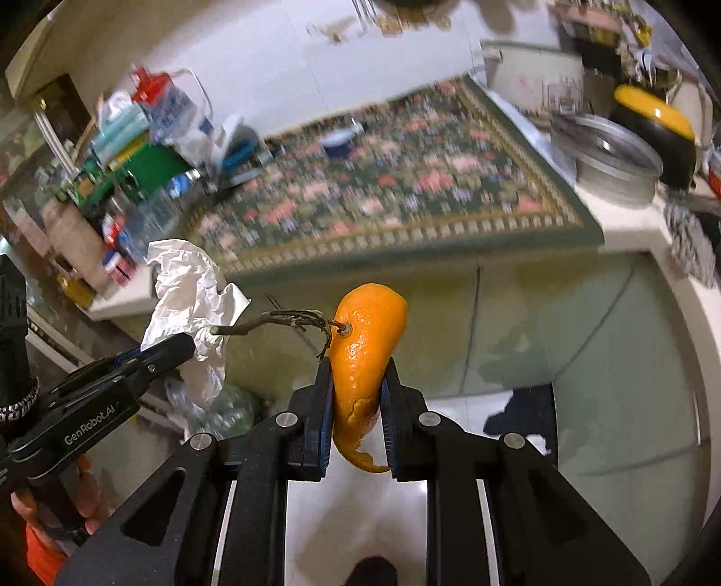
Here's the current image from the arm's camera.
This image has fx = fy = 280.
### What's the depth to the orange peel at [362, 355] in m? Answer in a sentence.
In camera coordinates, the orange peel at [362, 355] has a depth of 0.105 m.

### hey which is further back, the point at [270, 406] or the point at [441, 145]
Answer in a sentence.
Checking the point at [270, 406] against the point at [441, 145], the farther from the camera turns out to be the point at [270, 406].

### From this vantage point, how far off is the point at [324, 433] in m? Answer in a sentence.
From the viewpoint of this photo, the point at [324, 433] is 0.074 m away.

### How far does the camera sit from the floral mat at [383, 189] in m? Answer in a sentence.
The distance from the camera to the floral mat at [383, 189] is 0.374 m.

### What's nearer the camera in this picture, the point at [411, 179] or the point at [286, 422]? Answer in a sentence.
The nearer to the camera, of the point at [411, 179] and the point at [286, 422], is the point at [286, 422].

### Camera-wise, the point at [166, 309] or the point at [468, 216], which is closer? Answer in a sentence.
Of the point at [166, 309] and the point at [468, 216], nearest the camera position is the point at [166, 309].

### How far does the floral mat at [383, 189] sit from the orange peel at [362, 355] in m? Answer in a sentence.
From the orange peel at [362, 355] to the floral mat at [383, 189] it is 0.325 m.

### For the log: distance between the point at [166, 309] and the point at [411, 179] in m? Answer in a sentence.
The estimated distance from the point at [411, 179] to the point at [166, 309] is 0.354 m.

